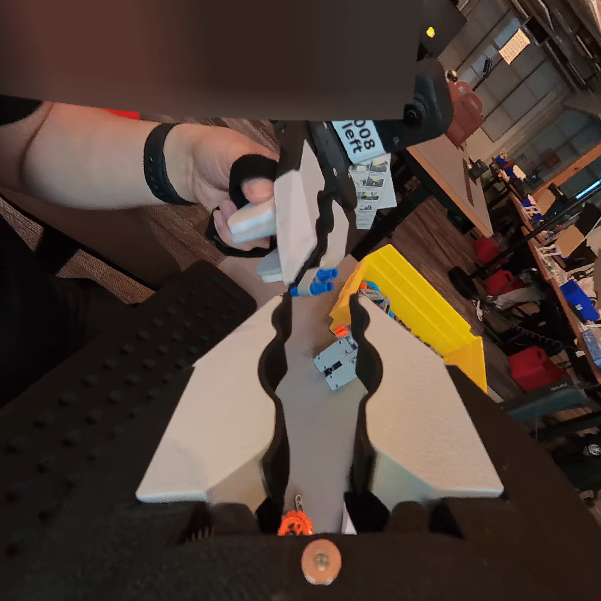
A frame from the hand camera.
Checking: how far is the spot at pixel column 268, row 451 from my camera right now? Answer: 70 millimetres
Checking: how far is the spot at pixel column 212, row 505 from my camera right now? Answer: 62 millimetres
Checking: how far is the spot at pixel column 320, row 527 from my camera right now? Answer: 355 millimetres
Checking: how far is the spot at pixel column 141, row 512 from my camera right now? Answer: 60 millimetres
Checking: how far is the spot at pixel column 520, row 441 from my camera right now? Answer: 67 millimetres
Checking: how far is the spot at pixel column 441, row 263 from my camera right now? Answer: 3371 millimetres
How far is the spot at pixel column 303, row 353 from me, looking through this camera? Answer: 497 millimetres
